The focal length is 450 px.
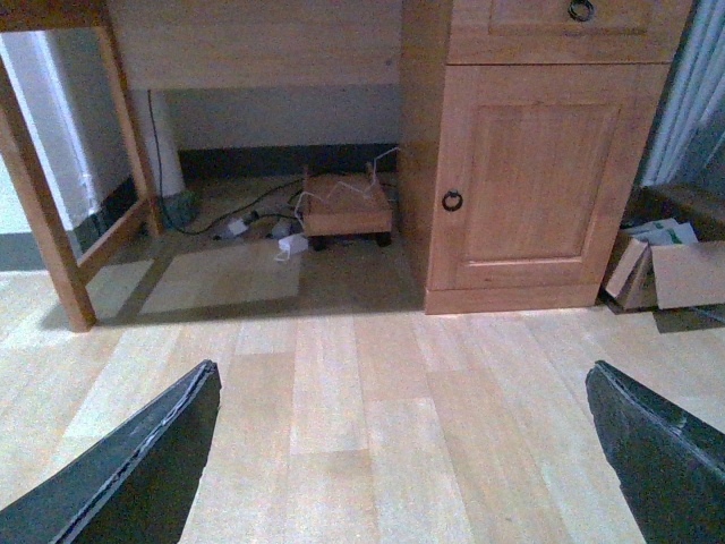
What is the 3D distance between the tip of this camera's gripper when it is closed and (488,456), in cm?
70.2

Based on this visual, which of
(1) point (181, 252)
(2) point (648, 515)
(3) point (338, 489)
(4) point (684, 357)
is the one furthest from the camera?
(1) point (181, 252)

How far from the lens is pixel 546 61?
2.601ft

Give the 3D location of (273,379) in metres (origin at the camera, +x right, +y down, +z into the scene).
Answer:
(-0.173, 0.197, 0.872)

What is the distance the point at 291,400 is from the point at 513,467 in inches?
15.44

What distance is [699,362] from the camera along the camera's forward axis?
90.1cm

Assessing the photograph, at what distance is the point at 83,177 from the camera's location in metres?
1.187

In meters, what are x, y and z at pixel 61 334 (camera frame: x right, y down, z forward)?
(-0.667, 0.128, 0.990)

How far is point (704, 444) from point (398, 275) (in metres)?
1.116

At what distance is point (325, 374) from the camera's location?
0.881 meters

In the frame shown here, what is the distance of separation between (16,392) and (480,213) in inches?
38.00

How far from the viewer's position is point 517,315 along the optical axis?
1032 millimetres

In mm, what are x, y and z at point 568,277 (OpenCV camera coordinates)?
(467, -1, 1023)

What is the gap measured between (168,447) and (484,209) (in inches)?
35.83

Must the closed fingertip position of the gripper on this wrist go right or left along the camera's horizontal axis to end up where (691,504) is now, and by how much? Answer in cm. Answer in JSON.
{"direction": "right", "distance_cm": 4.6}

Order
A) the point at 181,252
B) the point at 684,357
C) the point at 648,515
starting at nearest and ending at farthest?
the point at 648,515 < the point at 684,357 < the point at 181,252

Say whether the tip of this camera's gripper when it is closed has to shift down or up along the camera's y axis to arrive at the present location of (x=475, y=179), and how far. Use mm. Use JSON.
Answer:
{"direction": "up", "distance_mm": 216}

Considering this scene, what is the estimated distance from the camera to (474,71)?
2.597ft

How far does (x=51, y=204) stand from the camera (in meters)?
0.874

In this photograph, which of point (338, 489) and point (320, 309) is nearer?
point (338, 489)

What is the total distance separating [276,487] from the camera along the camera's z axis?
26.50 inches

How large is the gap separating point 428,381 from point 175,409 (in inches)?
32.23

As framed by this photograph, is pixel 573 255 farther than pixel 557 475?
Yes

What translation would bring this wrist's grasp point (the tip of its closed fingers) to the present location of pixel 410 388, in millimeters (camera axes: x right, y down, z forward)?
(82, 186, 750)

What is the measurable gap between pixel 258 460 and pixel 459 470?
1.035 ft

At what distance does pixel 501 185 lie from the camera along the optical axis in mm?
903

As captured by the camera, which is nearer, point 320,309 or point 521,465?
point 521,465
